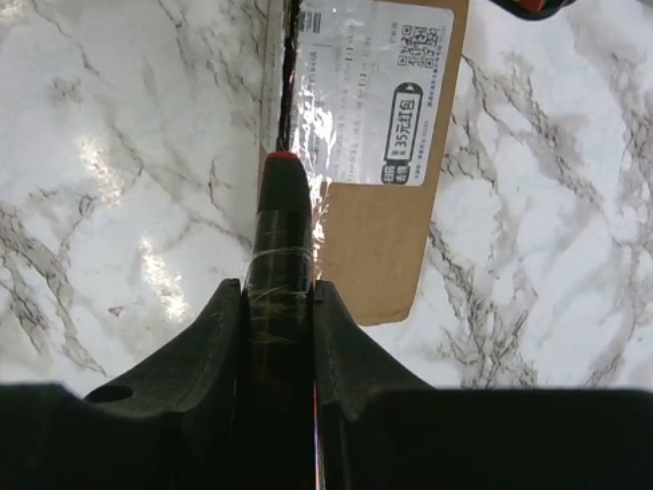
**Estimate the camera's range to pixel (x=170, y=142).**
278 mm

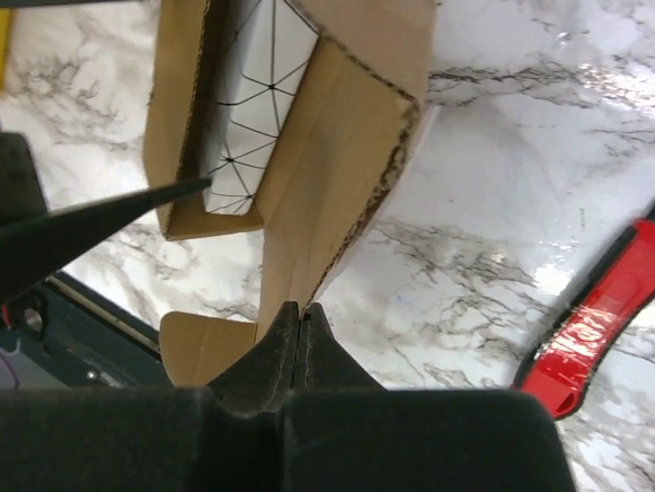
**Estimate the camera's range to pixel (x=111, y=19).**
362 mm

